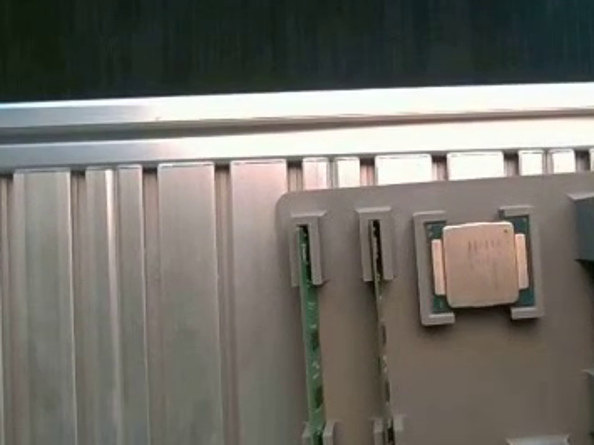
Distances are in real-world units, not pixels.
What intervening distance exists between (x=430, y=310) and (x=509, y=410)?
2.78 inches

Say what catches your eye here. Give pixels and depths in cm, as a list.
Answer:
- ram [384, 333]: 34.5 cm
- tray [521, 383]: 34.2 cm

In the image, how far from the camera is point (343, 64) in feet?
3.954

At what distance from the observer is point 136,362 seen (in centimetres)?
37.3

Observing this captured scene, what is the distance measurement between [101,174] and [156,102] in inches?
1.95

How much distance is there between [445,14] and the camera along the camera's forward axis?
46.92 inches

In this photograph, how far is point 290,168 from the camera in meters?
0.369

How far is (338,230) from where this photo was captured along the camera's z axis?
355 millimetres

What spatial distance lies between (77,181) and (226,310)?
10.9 cm

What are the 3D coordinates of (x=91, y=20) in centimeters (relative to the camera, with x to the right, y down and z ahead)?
(-37.1, -36.8, 125.0)

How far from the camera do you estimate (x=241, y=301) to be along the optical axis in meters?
0.366

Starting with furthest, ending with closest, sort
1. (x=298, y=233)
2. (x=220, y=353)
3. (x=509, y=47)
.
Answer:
(x=509, y=47)
(x=220, y=353)
(x=298, y=233)

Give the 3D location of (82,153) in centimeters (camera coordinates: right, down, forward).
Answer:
(-11.6, -3.8, 37.8)

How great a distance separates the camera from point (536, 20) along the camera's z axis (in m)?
1.177

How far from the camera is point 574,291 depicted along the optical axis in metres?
0.340

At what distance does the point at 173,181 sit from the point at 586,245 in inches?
8.84

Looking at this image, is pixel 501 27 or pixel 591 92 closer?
pixel 591 92

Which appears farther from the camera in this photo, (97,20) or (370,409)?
(97,20)
